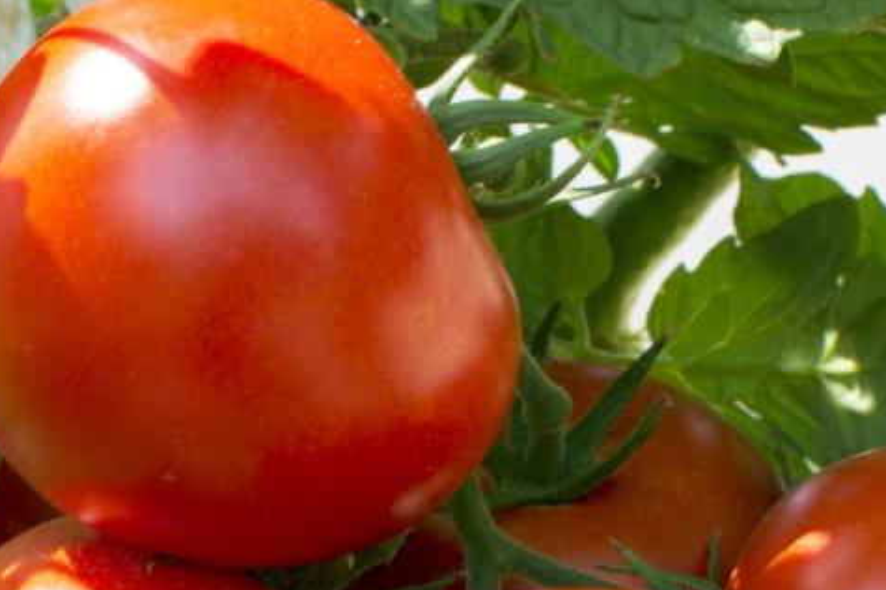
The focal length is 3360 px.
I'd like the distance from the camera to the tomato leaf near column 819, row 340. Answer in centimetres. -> 49.4 cm
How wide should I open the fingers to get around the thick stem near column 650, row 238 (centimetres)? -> 1.2 cm
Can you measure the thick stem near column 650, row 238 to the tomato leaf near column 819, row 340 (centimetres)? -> 4.9 cm
